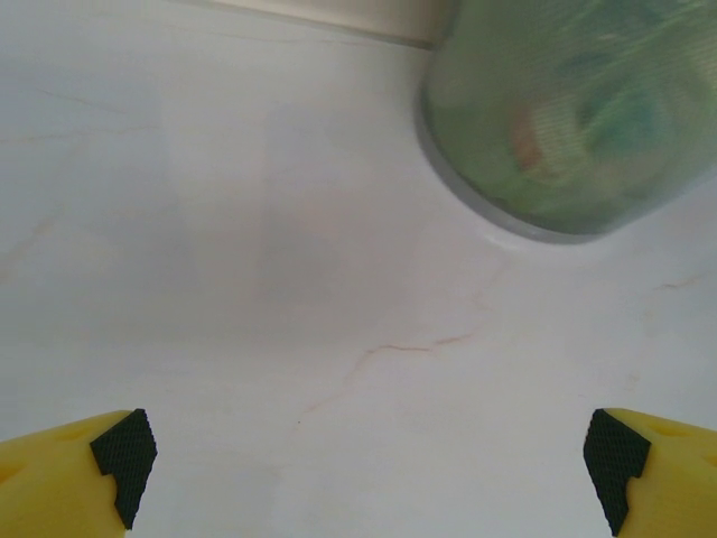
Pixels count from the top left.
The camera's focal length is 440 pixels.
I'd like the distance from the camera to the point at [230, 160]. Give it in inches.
12.2 in
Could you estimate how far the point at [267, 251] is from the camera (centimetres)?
28.5 cm
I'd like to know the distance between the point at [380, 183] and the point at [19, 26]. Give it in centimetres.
28.9 cm
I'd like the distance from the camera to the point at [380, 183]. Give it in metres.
0.331 m
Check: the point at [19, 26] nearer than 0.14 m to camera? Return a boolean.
False
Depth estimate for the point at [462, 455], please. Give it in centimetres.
25.5 cm
